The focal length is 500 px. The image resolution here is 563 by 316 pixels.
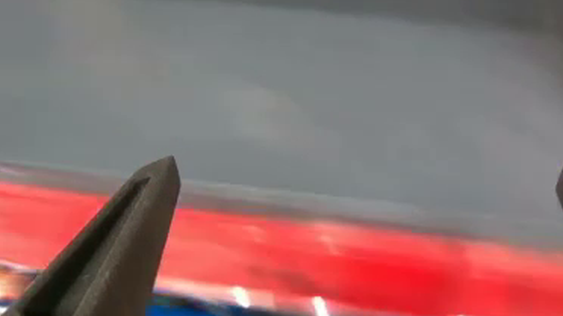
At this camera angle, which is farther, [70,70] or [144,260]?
[70,70]

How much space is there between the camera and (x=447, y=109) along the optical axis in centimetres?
21.6

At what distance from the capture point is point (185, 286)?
21.3 cm

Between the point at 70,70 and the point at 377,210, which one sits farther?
the point at 70,70

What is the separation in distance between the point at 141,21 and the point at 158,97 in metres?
0.065

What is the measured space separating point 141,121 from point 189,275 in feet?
0.240

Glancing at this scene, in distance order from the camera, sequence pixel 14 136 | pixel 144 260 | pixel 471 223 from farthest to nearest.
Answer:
1. pixel 14 136
2. pixel 471 223
3. pixel 144 260

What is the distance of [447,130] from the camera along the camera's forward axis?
0.682ft

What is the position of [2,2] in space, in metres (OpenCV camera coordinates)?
(-0.159, -0.089, 0.307)

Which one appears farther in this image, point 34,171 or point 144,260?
point 34,171

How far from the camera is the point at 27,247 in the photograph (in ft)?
0.768

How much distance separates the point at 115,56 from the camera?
264 millimetres

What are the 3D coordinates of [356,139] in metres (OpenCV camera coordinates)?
(0.032, -0.008, 0.210)

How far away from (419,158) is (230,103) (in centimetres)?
9.0

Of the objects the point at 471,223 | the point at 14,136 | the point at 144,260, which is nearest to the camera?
the point at 144,260

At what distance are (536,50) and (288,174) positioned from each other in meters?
0.141

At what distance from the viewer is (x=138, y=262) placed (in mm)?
99

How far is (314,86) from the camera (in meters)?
0.235

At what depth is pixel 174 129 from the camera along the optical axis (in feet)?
0.736

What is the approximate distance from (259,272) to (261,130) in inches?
2.42

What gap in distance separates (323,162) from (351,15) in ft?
0.351

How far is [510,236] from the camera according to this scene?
0.172 metres

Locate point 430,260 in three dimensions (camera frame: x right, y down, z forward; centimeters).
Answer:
(5.7, 3.9, 18.0)
